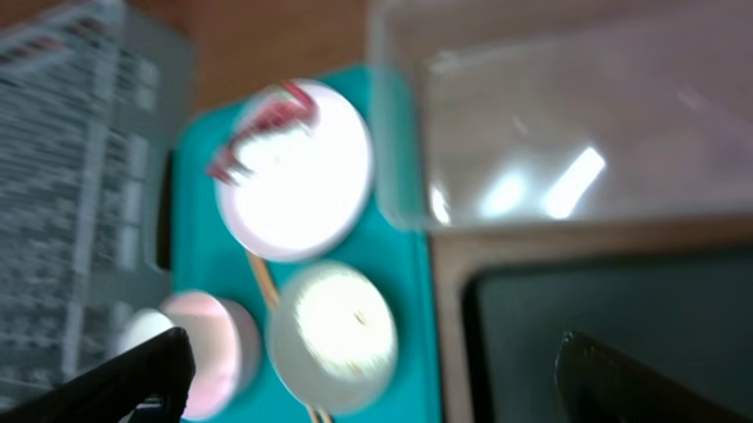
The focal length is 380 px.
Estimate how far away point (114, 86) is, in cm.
42.2
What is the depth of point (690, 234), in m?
0.27
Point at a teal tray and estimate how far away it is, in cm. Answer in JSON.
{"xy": [385, 252], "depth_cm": 36.1}
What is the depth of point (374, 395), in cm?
31.6
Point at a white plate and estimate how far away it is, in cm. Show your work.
Location: (291, 210)
Opposite edges: (250, 249), (356, 111)
Span in pixels = sqrt((356 - 250)^2 + (249 - 111)^2) = 174 px
True span ≈ 18.1 cm
Depth = focal length * true span / span in pixels = 380 * 18.1 / 174 = 39.5 cm
